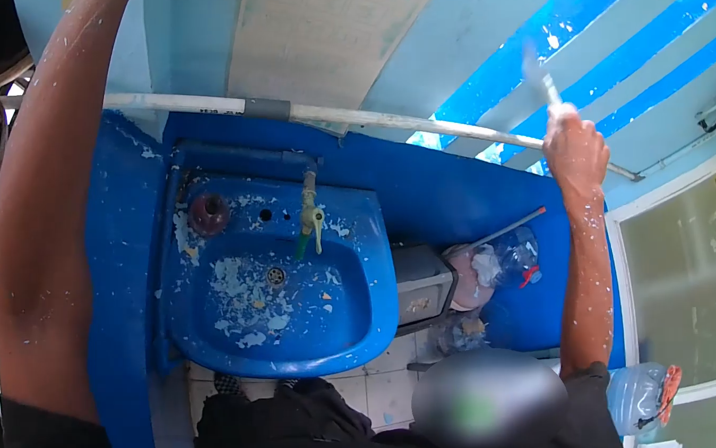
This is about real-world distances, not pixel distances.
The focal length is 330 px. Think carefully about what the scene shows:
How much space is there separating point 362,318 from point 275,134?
0.492m

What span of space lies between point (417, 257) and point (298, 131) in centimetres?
69.2

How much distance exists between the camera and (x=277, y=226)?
0.751 metres

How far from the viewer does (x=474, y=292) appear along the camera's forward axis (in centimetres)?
140.6

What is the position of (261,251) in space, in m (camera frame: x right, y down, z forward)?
(-0.255, 0.074, 0.839)

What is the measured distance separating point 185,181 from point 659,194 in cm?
151.2

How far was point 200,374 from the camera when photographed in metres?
1.244

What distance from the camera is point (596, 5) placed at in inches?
12.21

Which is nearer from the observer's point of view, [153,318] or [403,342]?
[153,318]

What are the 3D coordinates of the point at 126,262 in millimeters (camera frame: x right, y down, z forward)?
(-339, 66, 390)

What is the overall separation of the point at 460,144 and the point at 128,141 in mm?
660

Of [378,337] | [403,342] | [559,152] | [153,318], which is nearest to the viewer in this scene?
[559,152]

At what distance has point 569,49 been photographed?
0.386 m

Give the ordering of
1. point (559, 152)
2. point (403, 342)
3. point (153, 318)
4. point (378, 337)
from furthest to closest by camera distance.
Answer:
point (403, 342) → point (378, 337) → point (153, 318) → point (559, 152)

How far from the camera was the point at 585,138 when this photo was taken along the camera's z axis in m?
0.313

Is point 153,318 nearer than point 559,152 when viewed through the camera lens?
No

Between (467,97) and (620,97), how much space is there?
1.237 feet

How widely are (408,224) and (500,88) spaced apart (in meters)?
0.879

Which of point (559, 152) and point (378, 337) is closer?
point (559, 152)

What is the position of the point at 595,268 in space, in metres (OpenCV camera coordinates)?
(0.276, 0.059, 0.306)

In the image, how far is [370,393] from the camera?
1.559 meters

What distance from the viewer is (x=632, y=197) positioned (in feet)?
2.961

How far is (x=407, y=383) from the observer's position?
162.6 cm
